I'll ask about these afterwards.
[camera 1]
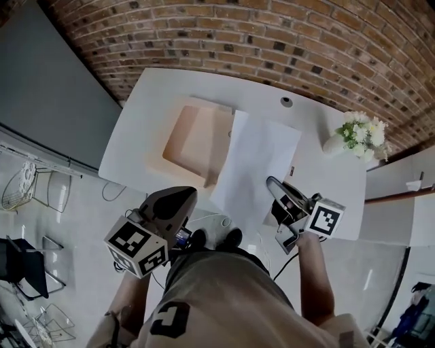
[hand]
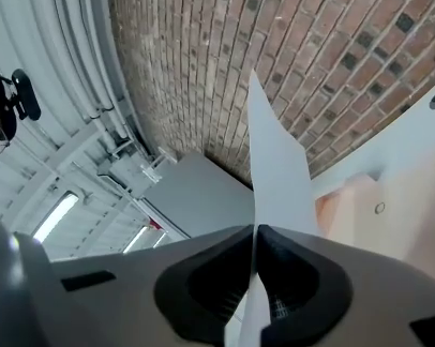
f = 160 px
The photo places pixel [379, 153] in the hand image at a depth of thirty-one centimetres.
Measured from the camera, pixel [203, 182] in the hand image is one hundred fifteen centimetres away.
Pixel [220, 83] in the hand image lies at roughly sixty-nine centimetres from the camera.
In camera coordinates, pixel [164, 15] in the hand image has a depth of fifty-eight centimetres.
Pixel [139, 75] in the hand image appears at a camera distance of one hundred sixteen centimetres.
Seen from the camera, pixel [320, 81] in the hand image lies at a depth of thirty-nine centimetres.
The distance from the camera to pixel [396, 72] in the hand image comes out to twenty-one centimetres.
